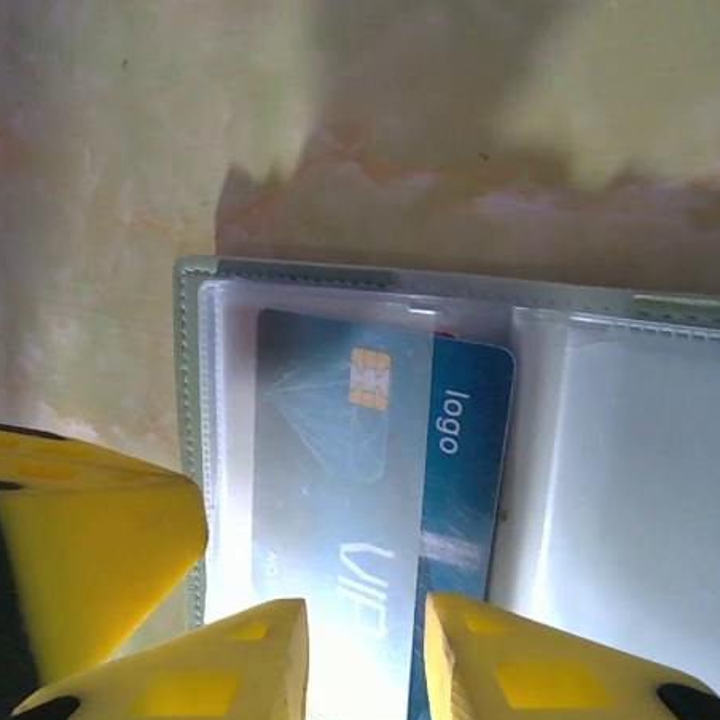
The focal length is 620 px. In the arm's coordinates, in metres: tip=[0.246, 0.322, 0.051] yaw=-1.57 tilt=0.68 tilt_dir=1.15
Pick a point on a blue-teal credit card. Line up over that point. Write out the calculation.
Blue-teal credit card: at (368, 462)
Spot straight below the gripper: (449, 560)
Gap right in the image: about -0.016 m
Gap up in the image: about 0.017 m
Image right, in the arm's axes = (cos(yaw), sin(yaw)) = (cos(-1.57), sin(-1.57)) = (0.001, -1.000)
Image up, in the arm's axes = (-sin(yaw), cos(yaw)) = (1.000, 0.001)
Move = gap right * image right + gap up * image up = -0.016 * (0.001, -1.000) + 0.017 * (1.000, 0.001) = (0.017, 0.016) m
Target = tip + move = (0.246, 0.322) + (0.017, 0.016) = (0.263, 0.338) m
Length of the move = sqrt(0.017^2 + 0.016^2) = 0.023 m
Lined up before moving (within 0.02 m)? 0.023 >= 0.02, so no
